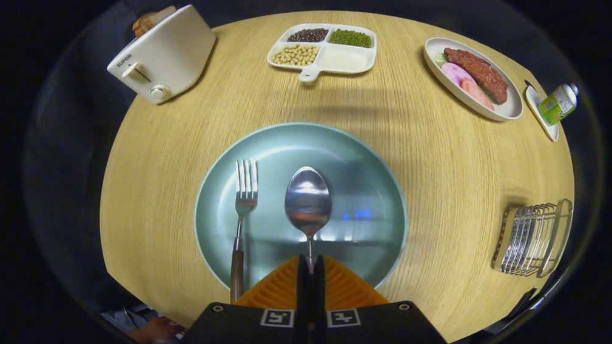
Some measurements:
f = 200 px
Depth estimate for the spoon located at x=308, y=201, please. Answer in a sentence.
The spoon located at x=308, y=201 appears at a camera distance of 0.175m.
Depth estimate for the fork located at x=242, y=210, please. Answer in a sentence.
The fork located at x=242, y=210 appears at a camera distance of 0.196m.
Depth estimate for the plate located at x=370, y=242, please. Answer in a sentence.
The plate located at x=370, y=242 appears at a camera distance of 0.171m.
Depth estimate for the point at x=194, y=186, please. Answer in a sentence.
The point at x=194, y=186 appears at a camera distance of 0.231m.
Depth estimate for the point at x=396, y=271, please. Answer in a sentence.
The point at x=396, y=271 appears at a camera distance of 0.167m.
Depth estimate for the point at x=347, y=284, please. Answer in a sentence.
The point at x=347, y=284 appears at a camera distance of 0.094m.
